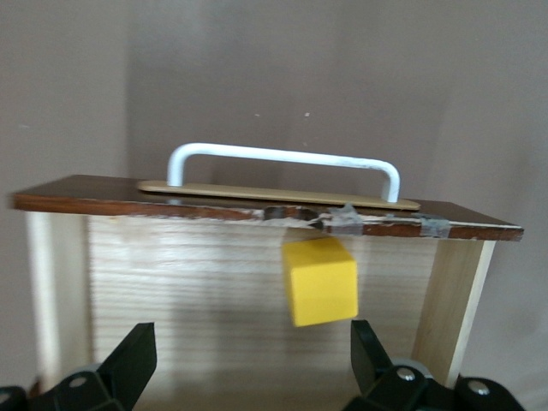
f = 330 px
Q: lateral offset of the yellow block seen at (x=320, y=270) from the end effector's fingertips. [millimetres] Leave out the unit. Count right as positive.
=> 42
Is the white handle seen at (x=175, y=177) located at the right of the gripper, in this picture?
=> no
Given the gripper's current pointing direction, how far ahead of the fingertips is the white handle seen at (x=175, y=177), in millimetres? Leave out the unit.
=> 68
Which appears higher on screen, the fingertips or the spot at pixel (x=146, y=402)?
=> the fingertips
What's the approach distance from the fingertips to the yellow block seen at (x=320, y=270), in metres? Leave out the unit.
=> 0.07
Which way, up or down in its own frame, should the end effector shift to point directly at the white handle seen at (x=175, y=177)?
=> up
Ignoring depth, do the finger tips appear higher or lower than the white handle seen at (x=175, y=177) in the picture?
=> lower
